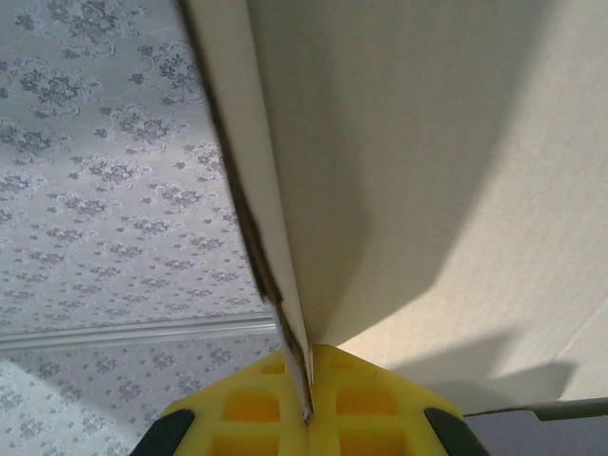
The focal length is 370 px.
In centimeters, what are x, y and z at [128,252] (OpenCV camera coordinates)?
(-28.3, 3.8, 59.2)

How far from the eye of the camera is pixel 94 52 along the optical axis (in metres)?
0.32

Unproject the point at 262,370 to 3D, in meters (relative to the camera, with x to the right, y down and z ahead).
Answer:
(-0.009, 0.030, 0.079)

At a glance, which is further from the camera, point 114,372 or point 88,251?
point 114,372

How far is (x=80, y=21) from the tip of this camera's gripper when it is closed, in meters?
0.34

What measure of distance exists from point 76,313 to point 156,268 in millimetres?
286

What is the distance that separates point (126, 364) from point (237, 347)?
25.2 centimetres

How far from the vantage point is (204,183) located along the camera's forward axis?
1.543 ft

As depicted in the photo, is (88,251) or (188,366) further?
(188,366)

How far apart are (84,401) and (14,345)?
0.23 m

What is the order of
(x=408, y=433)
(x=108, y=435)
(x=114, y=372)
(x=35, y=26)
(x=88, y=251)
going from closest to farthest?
(x=408, y=433)
(x=35, y=26)
(x=88, y=251)
(x=108, y=435)
(x=114, y=372)

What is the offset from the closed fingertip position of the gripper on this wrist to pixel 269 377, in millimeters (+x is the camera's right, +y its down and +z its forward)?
(-8, -5, -18)

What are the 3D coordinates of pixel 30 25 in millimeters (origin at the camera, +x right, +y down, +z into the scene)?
(-223, -166, 299)

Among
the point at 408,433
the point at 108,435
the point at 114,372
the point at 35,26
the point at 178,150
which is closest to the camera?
the point at 408,433

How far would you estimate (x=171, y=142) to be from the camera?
1.350 feet

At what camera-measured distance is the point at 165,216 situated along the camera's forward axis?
0.52m

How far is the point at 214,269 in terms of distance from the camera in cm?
65.9

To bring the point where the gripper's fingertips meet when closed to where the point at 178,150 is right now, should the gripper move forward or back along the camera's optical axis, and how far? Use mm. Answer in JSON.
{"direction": "forward", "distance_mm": 328}

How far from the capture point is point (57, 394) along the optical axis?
798mm

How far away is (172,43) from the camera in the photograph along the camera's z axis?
31.8 centimetres

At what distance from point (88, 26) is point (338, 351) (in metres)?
0.34

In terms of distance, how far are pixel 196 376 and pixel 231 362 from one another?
0.262 feet

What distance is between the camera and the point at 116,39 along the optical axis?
31.3 cm

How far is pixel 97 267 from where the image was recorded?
2.051 ft

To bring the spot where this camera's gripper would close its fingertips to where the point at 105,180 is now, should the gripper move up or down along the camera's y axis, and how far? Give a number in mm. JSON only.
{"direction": "up", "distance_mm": 94}

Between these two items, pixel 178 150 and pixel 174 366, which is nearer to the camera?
pixel 178 150

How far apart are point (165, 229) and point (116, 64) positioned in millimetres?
265
